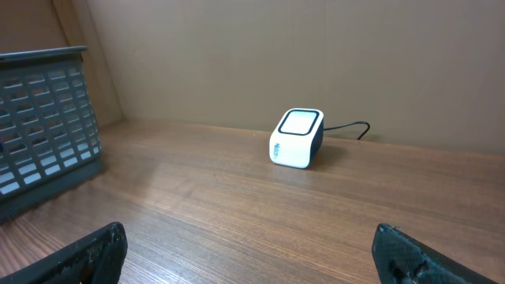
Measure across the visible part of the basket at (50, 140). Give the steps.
True size ≈ 29.8 cm
Edge pixels: (50, 50), (50, 196)
Size in the image = 196 - 50 = 146 px
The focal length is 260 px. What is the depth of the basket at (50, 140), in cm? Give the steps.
Distance from the camera = focal length * true size / size in the image = 260 * 29.8 / 146 = 53.1 cm
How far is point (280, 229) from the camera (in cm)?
36.8
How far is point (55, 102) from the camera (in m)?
0.507
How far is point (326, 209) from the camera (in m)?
0.397
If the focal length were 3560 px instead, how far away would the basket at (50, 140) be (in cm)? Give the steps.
Distance from the camera = focal length * true size / size in the image = 3560 * 29.8 / 146 = 726.6 cm
